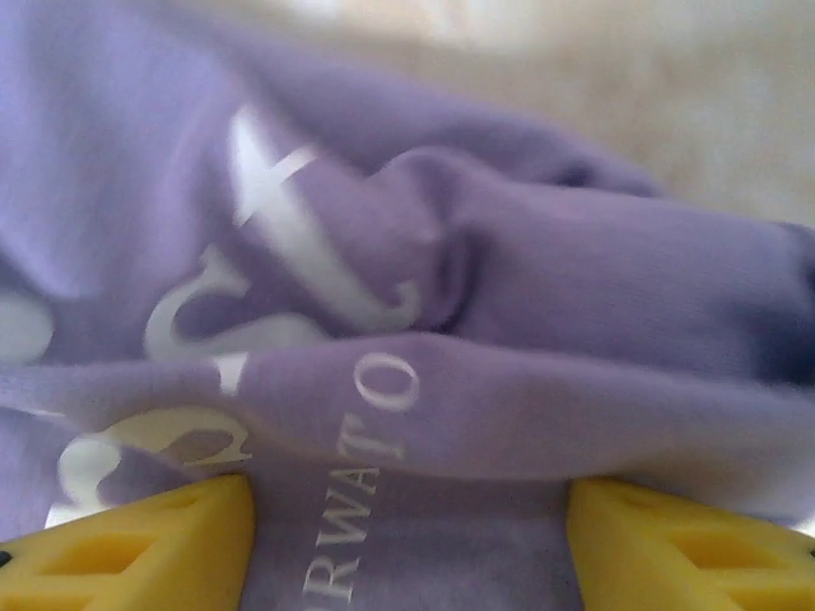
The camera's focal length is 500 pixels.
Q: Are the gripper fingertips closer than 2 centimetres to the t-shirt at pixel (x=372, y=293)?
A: no
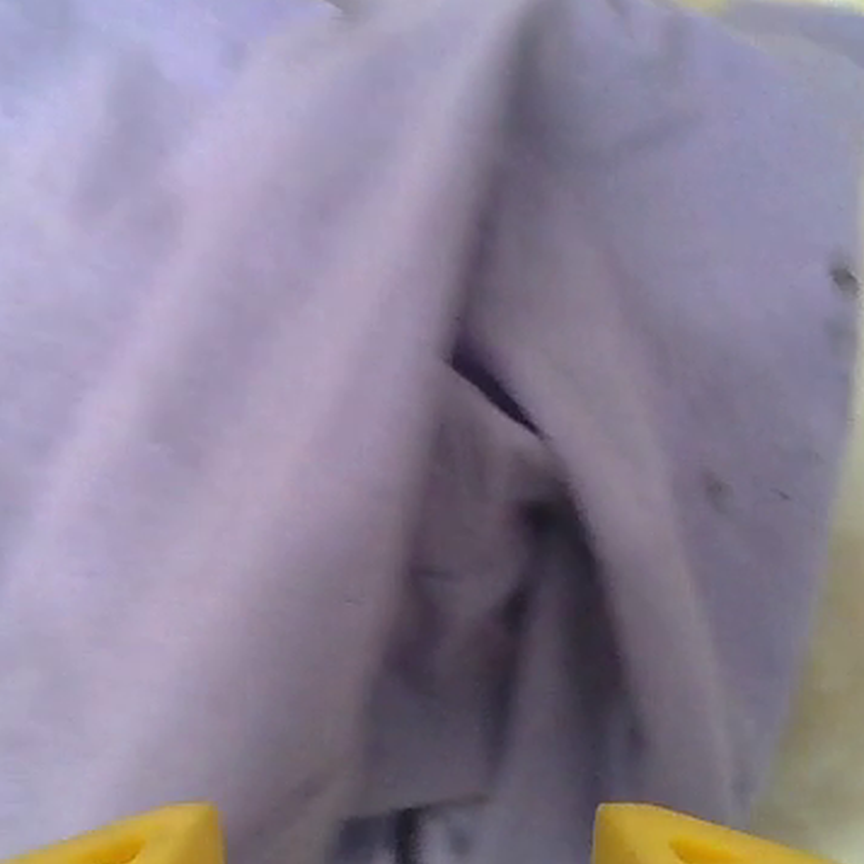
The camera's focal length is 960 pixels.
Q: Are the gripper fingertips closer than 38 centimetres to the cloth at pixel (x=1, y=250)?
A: yes
